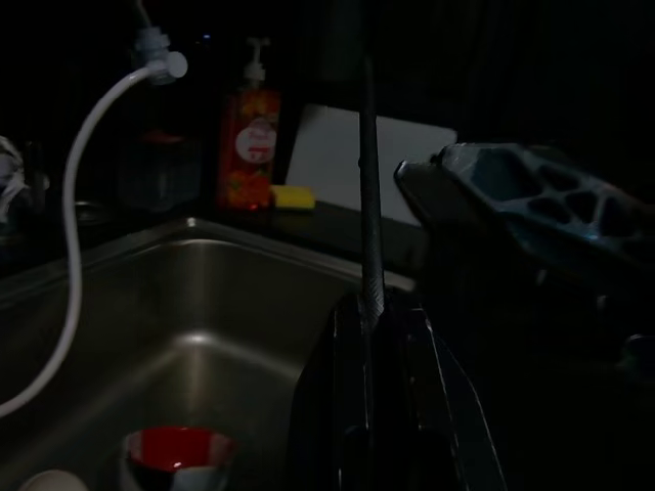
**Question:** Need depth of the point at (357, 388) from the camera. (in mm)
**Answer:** I'd say 70 millimetres.

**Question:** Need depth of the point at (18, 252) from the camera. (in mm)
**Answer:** I'd say 433 millimetres.

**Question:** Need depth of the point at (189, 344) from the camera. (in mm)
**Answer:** I'd say 647 millimetres.

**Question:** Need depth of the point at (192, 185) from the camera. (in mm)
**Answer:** I'd say 684 millimetres.

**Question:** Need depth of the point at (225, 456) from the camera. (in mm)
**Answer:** I'd say 463 millimetres.

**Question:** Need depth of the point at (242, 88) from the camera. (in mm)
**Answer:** I'd say 629 millimetres.

